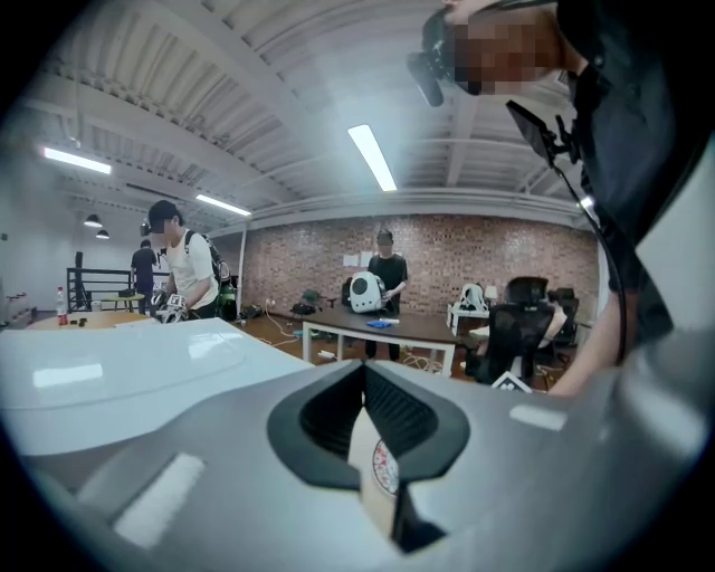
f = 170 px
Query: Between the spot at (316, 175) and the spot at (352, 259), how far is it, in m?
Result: 1.738 meters
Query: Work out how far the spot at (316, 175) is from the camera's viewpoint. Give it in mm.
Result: 2803 millimeters
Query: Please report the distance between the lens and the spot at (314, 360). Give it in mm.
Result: 1998 millimeters
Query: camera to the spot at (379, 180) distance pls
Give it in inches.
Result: 76.3 inches
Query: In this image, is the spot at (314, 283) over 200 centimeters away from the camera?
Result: yes
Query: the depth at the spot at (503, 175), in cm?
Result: 204.5 centimeters
